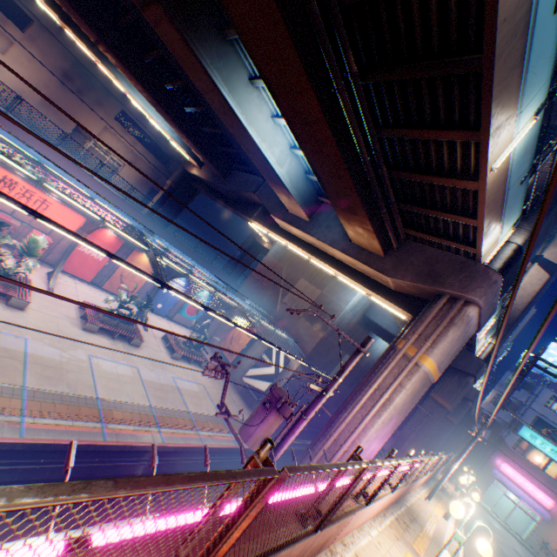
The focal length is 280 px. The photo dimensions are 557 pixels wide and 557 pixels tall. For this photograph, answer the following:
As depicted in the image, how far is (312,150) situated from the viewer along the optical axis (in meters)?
9.76

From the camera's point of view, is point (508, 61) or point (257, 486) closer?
point (257, 486)

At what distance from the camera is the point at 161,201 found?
31.9 metres

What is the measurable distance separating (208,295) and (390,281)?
69.5 ft

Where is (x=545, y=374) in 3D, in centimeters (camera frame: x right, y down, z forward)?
(3212, 1158, 3353)

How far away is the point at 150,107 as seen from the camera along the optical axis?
76.8 feet

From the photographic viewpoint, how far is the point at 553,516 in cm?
2766

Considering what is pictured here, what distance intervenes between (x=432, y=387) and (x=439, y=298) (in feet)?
49.0

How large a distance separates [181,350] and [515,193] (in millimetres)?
22570

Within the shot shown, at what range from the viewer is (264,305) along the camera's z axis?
29.2 meters

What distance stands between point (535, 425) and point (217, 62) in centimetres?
4503

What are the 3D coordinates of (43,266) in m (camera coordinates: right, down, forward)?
(-16.67, -0.83, 19.72)

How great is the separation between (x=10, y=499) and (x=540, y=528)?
45068 mm

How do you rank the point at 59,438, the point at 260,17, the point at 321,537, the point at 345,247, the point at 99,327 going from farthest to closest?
1. the point at 99,327
2. the point at 345,247
3. the point at 59,438
4. the point at 260,17
5. the point at 321,537

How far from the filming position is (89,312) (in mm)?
17828

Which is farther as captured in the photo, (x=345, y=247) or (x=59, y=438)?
(x=345, y=247)

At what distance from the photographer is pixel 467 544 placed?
44.8 ft

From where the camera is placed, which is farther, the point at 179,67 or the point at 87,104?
the point at 87,104

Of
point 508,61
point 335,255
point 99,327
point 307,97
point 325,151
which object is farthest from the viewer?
point 99,327

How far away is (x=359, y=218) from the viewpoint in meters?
11.8

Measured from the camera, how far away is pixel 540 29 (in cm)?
575

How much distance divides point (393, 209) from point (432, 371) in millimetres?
6859

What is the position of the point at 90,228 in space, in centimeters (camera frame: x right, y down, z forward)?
(-1307, -349, 1941)
